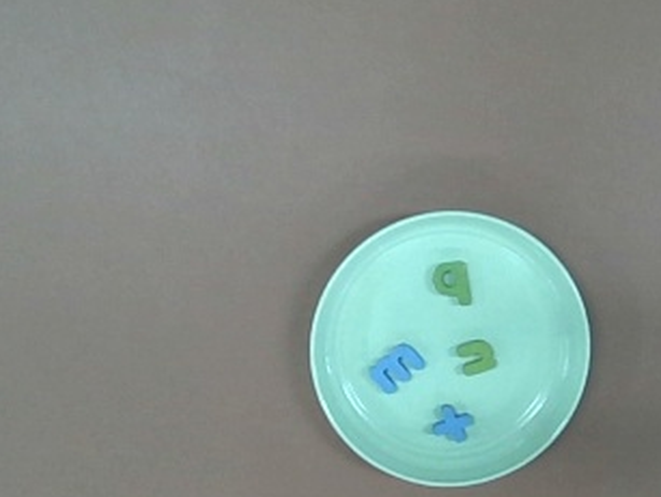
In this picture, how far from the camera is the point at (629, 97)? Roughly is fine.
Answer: About 60 cm.
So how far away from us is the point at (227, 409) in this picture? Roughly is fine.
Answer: The point at (227, 409) sits about 63 cm away.
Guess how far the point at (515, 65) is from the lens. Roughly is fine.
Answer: About 60 cm.
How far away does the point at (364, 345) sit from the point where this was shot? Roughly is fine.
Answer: Depth: 61 cm.
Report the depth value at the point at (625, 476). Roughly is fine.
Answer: The point at (625, 476) sits about 61 cm away.
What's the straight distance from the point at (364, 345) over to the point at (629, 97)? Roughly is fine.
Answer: Approximately 26 cm.
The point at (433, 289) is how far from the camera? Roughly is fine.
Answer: The camera is 61 cm from the point at (433, 289).
